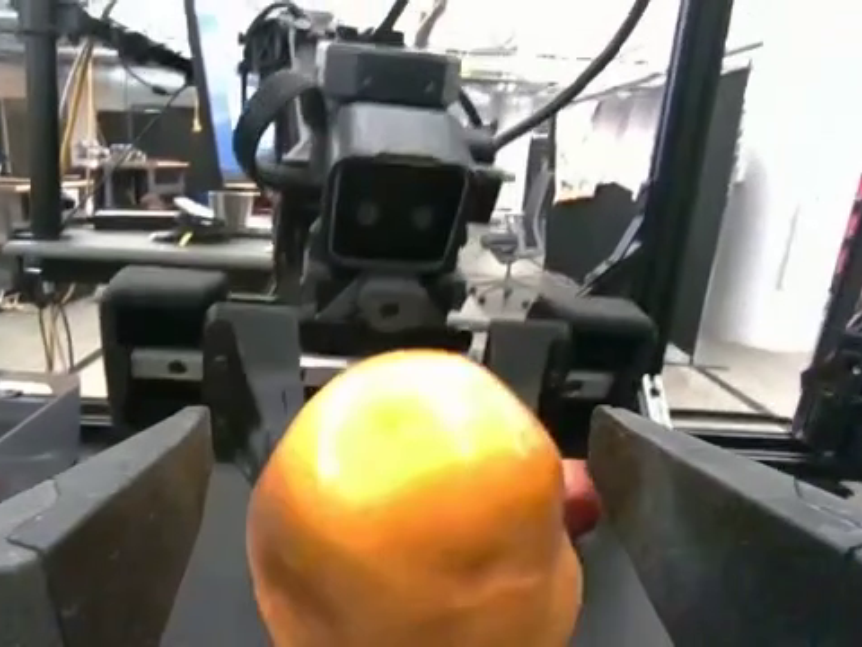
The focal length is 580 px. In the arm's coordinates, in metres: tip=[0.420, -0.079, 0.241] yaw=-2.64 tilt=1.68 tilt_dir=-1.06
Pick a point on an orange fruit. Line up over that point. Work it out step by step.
Orange fruit: pixel (412, 550)
Going straight down, the gripper lands at: (405, 430)
Error right in the image ≈ 0.001 m
Error up in the image ≈ -0.023 m
Image right, in the arm's axes = (cos(yaw), sin(yaw)) = (cos(-2.64), sin(-2.64)) = (-0.877, -0.481)
Image up, in the arm's axes = (-sin(yaw), cos(yaw)) = (0.481, -0.877)
Move = error right × image right + error up × image up = 0.001 × (-0.877, -0.481) + (-0.023) × (0.481, -0.877) = (-0.012, 0.020) m
Target = tip + move = (0.420, -0.079) + (-0.012, 0.020) = (0.408, -0.059) m
Length of the move = √((-0.012)² + 0.020²) = 0.023 m
Already lined up (within 0.02 m)? 0.023 ≥ 0.02, so no
